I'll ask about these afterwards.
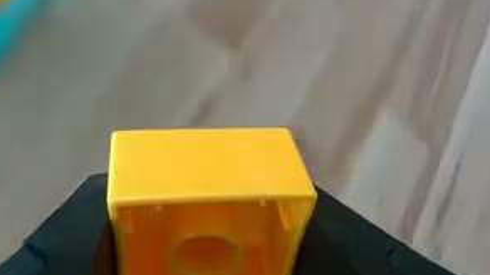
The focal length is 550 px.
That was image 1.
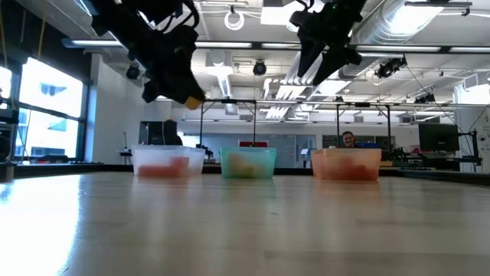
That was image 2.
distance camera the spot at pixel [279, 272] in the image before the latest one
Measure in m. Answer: 0.094 m.
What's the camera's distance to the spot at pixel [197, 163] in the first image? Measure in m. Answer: 0.091 m.
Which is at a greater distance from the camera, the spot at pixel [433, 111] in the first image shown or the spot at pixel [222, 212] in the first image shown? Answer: The spot at pixel [433, 111] in the first image shown.
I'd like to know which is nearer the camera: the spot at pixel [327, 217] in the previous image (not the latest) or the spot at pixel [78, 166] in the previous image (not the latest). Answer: The spot at pixel [327, 217] in the previous image (not the latest).
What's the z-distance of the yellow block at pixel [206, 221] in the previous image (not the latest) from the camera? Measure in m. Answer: 0.086 m.
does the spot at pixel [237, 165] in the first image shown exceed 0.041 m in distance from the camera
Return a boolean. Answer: True
